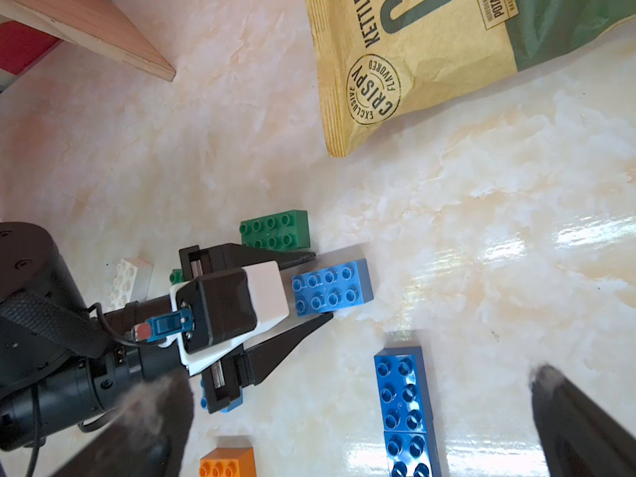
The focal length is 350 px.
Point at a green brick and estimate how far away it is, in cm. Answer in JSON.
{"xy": [280, 231], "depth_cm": 31.3}
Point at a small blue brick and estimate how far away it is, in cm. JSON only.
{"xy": [332, 288], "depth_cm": 27.2}
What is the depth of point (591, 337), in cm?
22.1
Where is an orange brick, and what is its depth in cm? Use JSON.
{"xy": [228, 474], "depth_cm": 30.7}
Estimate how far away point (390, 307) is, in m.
0.28
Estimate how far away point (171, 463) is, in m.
0.09
